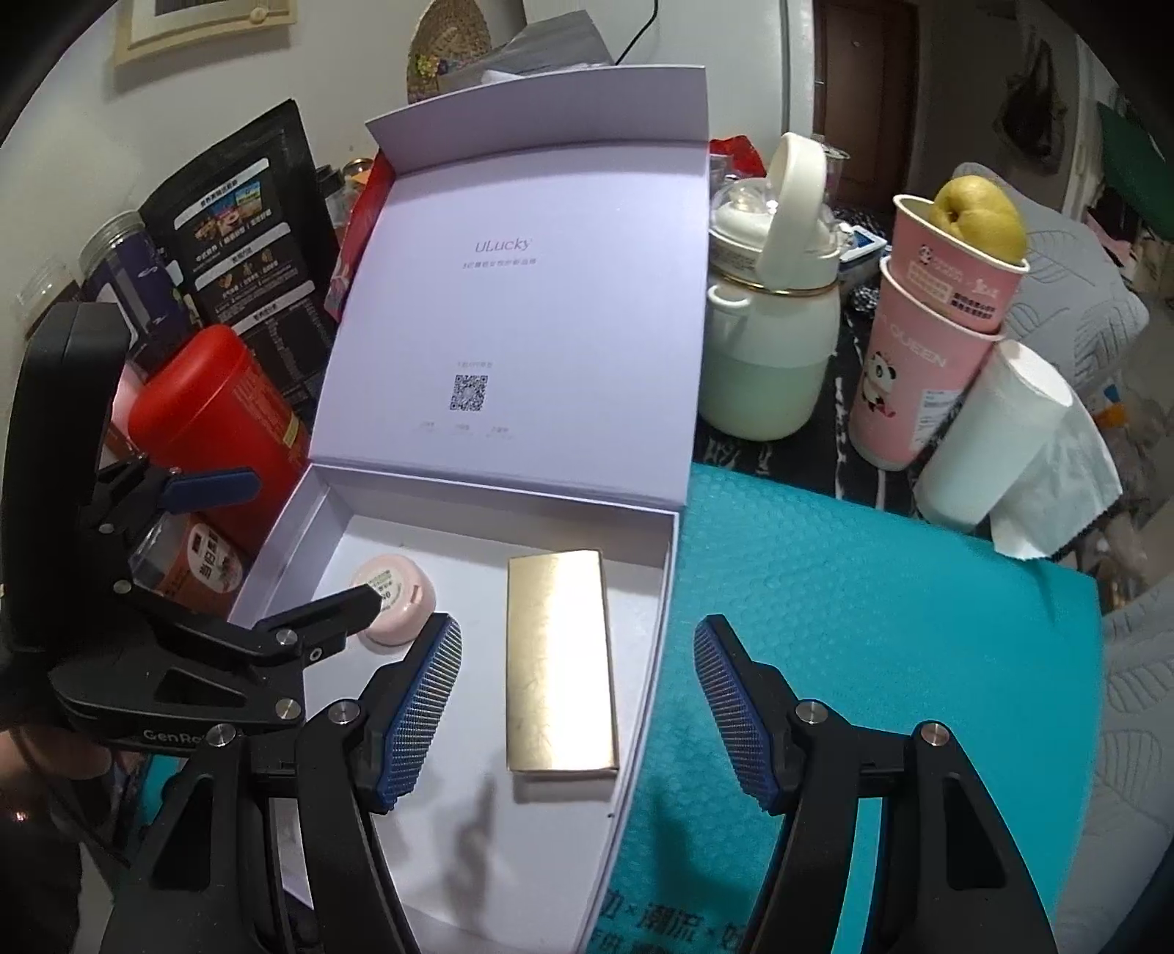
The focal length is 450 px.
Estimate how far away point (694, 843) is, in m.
0.158
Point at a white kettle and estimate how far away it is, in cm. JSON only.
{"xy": [769, 344], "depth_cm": 21.7}
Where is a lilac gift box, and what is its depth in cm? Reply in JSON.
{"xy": [295, 515], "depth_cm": 23.6}
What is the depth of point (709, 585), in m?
0.228
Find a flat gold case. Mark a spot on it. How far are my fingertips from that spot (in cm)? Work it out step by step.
Where the fingertips would meet: pixel (581, 625), depth ≈ 12.9 cm
Flat gold case: pixel (561, 662), depth ≈ 17.9 cm
Ahead = object depth − fingertip depth = 17.9 − 12.9 = 5.0 cm
Right of the fingertips ≈ -0.8 cm
Down from the fingertips ≈ 3.0 cm
Straight-line distance = √(ahead² + right² + down²) = √(5.0² + (-0.8)² + 3.0²) = 5.9 cm
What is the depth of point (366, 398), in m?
0.235
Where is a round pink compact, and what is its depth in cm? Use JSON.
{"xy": [394, 596], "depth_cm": 22.3}
